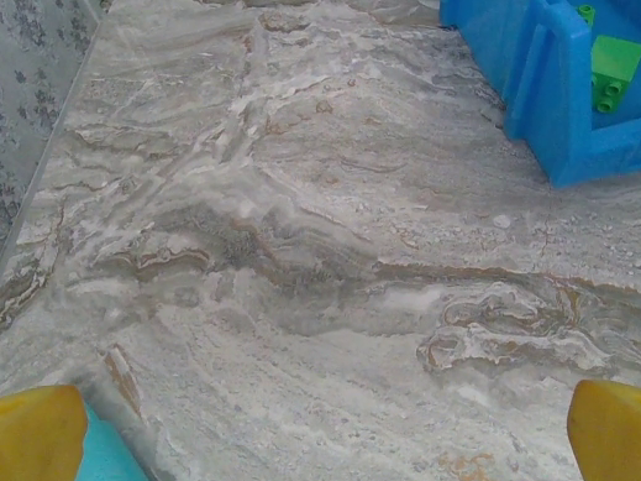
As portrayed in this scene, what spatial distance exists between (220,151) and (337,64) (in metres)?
0.128

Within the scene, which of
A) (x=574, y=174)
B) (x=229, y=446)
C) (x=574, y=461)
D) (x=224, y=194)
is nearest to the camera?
(x=574, y=461)

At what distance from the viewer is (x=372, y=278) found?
0.313 meters

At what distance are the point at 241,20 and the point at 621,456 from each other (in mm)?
477

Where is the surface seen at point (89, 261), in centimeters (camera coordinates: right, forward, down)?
(-16.7, 34.9, 1.5)

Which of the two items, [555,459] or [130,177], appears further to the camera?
[130,177]

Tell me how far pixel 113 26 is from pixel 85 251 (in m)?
0.269

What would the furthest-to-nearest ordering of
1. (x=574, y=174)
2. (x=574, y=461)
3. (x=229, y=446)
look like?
(x=574, y=174) → (x=229, y=446) → (x=574, y=461)

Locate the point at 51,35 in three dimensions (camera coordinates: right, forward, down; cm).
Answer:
(-28.2, 49.6, -21.5)

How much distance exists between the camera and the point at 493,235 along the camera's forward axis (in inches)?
12.44

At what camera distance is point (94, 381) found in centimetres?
30.3

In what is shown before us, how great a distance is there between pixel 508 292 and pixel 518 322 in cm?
1.9

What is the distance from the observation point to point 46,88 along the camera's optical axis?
489mm

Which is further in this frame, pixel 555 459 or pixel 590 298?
pixel 590 298

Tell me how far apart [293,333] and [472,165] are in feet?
0.567

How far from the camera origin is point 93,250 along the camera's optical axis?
0.353 metres

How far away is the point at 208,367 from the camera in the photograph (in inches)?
11.72

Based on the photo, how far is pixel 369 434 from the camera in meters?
0.267

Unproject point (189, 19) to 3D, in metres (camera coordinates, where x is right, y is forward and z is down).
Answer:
(-0.131, 0.478, -0.222)

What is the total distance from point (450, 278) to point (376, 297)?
0.157ft

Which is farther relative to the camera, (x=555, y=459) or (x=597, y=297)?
(x=597, y=297)

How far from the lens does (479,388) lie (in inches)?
10.66

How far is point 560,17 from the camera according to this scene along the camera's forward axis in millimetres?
247
